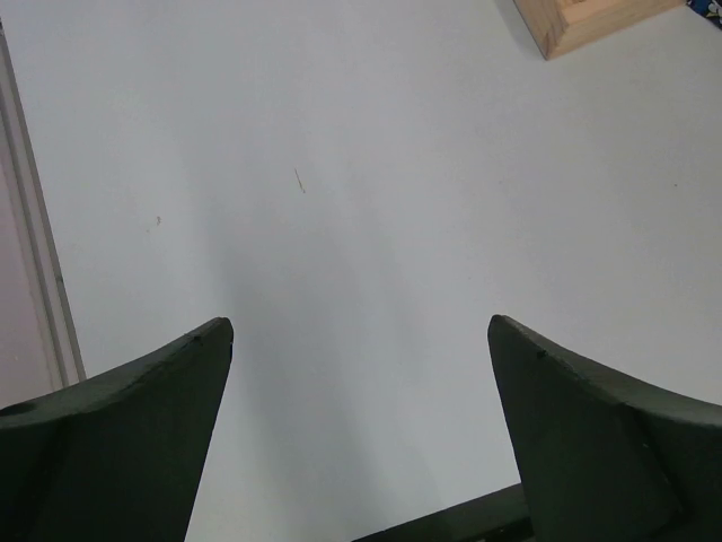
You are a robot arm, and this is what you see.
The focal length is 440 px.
(1) How far from the camera would you say the spot at (76,478) is?
Solution: It's roughly 69 mm from the lens.
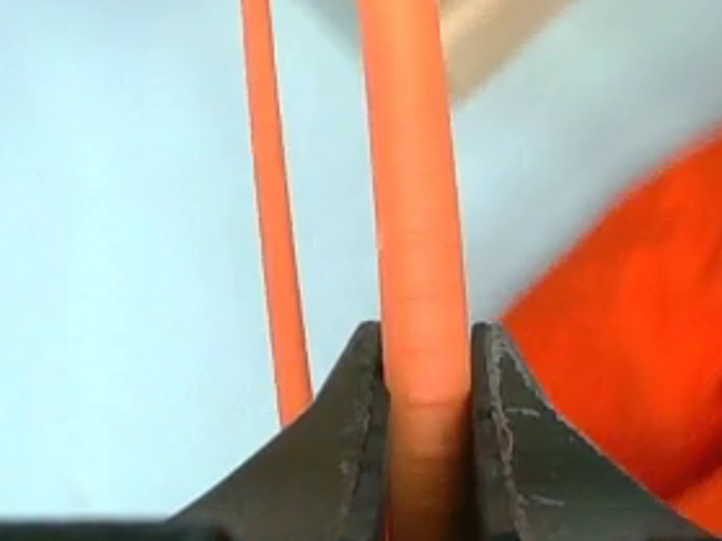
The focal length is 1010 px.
(2) How far from the camera would you say the spot at (498,198) is?
Solution: It's roughly 466 mm from the lens.
